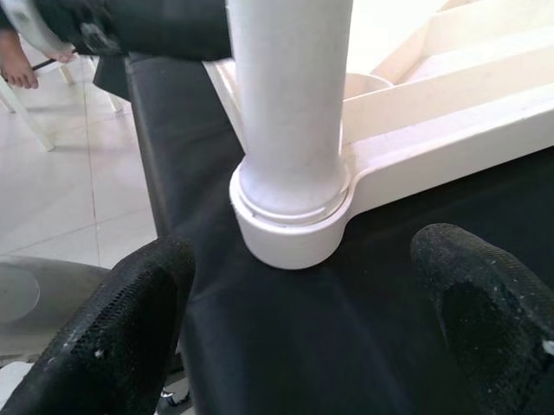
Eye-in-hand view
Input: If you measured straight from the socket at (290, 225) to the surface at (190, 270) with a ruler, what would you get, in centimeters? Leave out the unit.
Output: 5.7
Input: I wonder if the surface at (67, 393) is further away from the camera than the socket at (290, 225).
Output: Nope
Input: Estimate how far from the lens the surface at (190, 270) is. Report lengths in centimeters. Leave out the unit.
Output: 9.2
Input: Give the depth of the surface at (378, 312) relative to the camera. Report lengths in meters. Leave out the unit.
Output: 0.150
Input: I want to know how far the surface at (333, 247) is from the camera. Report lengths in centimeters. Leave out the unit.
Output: 16.4
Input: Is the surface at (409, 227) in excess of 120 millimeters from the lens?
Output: Yep
